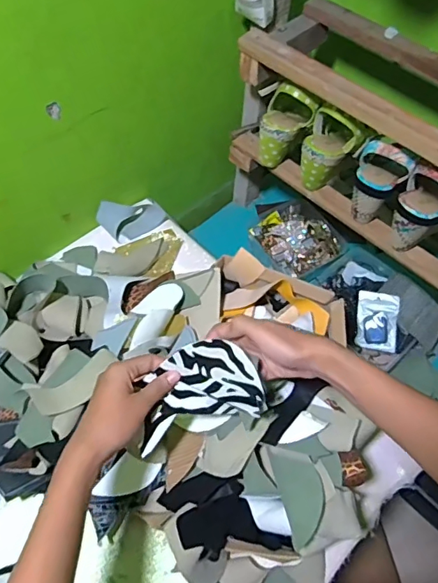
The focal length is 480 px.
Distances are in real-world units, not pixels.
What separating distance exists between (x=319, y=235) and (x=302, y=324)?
34.4 cm

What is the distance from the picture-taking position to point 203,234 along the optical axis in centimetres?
107.8

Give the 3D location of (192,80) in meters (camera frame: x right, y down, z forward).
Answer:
(-0.046, -0.363, 0.780)

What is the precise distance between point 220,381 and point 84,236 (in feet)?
1.495

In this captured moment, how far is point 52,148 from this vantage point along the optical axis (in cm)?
65.8

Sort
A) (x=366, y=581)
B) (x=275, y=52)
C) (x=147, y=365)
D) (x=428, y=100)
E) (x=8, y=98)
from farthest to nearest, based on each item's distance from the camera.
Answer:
1. (x=366, y=581)
2. (x=428, y=100)
3. (x=275, y=52)
4. (x=8, y=98)
5. (x=147, y=365)

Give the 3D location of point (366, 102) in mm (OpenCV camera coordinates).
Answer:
(198, -256, 613)

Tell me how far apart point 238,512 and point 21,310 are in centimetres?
41.0

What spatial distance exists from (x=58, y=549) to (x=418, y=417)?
308 mm

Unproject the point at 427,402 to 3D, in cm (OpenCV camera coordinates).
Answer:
(18.1, 9.3, 42.9)

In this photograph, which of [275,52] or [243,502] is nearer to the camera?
[243,502]

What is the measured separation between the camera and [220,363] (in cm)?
50.0

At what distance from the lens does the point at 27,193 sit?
2.258 ft

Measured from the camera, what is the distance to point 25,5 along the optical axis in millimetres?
497

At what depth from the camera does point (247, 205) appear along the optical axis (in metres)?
1.090

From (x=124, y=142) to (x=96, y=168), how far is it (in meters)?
0.062

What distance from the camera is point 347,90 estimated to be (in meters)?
0.624

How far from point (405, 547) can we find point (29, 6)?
145.8 cm

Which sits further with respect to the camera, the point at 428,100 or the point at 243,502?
the point at 428,100

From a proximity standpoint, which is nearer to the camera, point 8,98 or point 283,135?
point 8,98

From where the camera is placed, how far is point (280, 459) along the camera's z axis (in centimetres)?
54.6

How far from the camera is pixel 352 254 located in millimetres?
1003

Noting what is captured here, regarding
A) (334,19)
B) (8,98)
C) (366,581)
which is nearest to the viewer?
(8,98)
